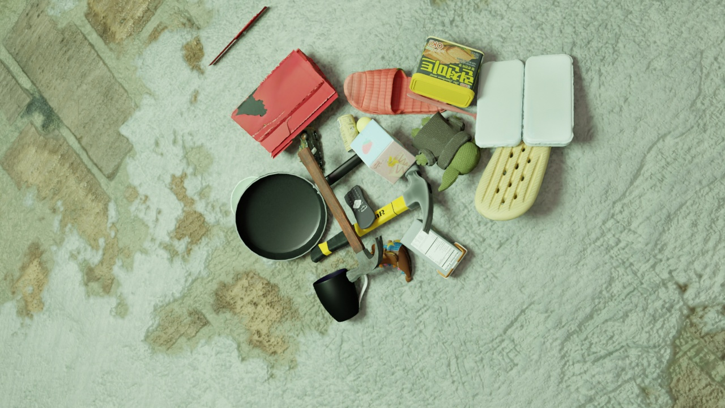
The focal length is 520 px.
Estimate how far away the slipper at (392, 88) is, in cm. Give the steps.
Edges: (344, 83), (442, 110)
Actual span across the line of sight ≈ 22.5 cm
Span in pixels = sqrt((442 - 344)^2 + (110 - 83)^2) = 102 px
Distance from the camera = focal length * actual span / span in pixels = 520 * 22.5 / 102 = 114.7 cm
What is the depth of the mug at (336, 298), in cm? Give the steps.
Edges: (313, 286), (367, 286)
Actual span across the line of sight ≈ 12.0 cm
Span in pixels = 367 - 313 = 54 px
Distance from the camera = focal length * actual span / span in pixels = 520 * 12.0 / 54 = 115.6 cm
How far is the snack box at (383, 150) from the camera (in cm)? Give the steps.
Edges: (357, 122), (409, 168)
Actual span across the line of sight ≈ 14.9 cm
Span in pixels = sqrt((409 - 357)^2 + (168 - 122)^2) = 69 px
Distance from the camera = focal length * actual span / span in pixels = 520 * 14.9 / 69 = 112.3 cm
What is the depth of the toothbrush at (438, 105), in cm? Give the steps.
Edges: (407, 93), (476, 116)
Actual span across the line of sight ≈ 15.5 cm
Span in pixels = sqrt((476 - 407)^2 + (116 - 93)^2) = 73 px
Distance from the camera = focal length * actual span / span in pixels = 520 * 15.5 / 73 = 110.4 cm
